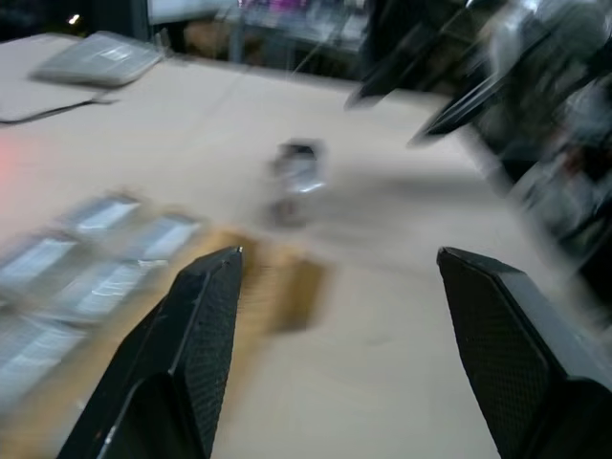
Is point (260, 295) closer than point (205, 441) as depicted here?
No

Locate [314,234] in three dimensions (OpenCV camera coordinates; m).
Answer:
(0.005, 0.003, 0.310)

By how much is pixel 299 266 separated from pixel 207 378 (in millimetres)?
159

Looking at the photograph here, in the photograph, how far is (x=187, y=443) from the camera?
0.064 metres

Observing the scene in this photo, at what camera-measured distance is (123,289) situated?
18.2 cm

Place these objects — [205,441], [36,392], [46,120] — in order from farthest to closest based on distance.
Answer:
1. [46,120]
2. [36,392]
3. [205,441]

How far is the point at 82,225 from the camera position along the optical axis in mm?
215

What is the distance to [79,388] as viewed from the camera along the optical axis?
0.466 ft

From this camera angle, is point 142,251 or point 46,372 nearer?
point 46,372

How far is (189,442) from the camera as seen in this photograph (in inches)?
2.52

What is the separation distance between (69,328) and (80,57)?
0.505 metres

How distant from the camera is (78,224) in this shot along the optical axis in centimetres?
21.5

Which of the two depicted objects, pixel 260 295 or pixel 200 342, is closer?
pixel 200 342

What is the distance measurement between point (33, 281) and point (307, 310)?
148mm

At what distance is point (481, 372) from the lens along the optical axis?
0.260 feet

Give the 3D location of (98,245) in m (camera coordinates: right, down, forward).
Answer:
(-0.119, 0.008, 0.212)

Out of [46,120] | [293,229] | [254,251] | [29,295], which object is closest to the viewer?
[29,295]

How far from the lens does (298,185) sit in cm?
30.9

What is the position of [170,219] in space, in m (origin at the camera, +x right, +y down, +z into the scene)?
(-0.085, -0.007, 0.232)

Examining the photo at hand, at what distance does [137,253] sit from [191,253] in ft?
0.099

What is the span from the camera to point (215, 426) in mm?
73

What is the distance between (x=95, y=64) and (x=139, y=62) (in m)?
0.080
